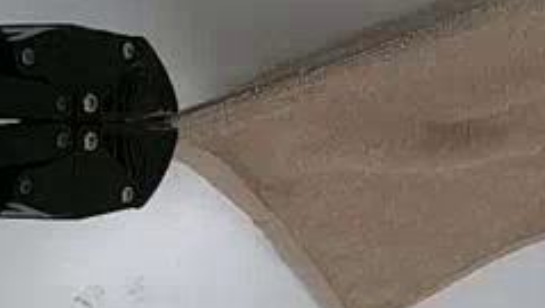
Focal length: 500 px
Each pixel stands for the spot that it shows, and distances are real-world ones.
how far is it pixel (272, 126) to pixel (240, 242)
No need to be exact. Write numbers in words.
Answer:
Nine centimetres.
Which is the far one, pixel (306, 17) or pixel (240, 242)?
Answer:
Pixel (240, 242).
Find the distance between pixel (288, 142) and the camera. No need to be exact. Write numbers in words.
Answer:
Thirty-one centimetres.
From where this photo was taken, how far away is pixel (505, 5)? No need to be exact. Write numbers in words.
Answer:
Twenty-nine centimetres.
